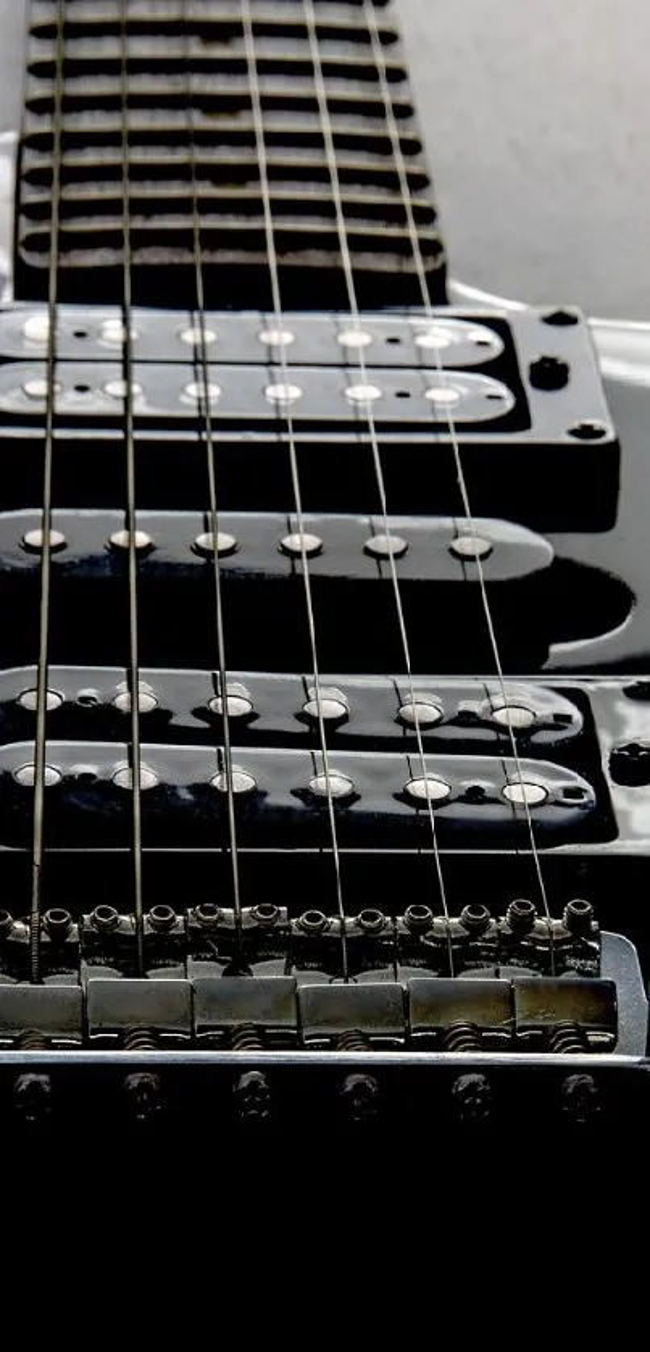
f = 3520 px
Input: In terms of depth, which comes first from the camera: the spot at pixel 362,1036 or the spot at pixel 97,760? Use a full sentence.
Output: Looking at the spot at pixel 362,1036 and the spot at pixel 97,760, what sits nearer the lens is the spot at pixel 362,1036.
Input: depth from camera for the spot at pixel 36,688
Use a full sentence.
Output: The camera sees the spot at pixel 36,688 at a depth of 425 mm.
Input: What is the distance between the camera and the intonation screw located at 250,1080? Use a full sentence.
Output: The intonation screw located at 250,1080 is at a depth of 340 mm.
Input: Depth of the spot at pixel 349,959 from the viewer? Use a full sentence.
Output: The camera is separated from the spot at pixel 349,959 by 378 mm.
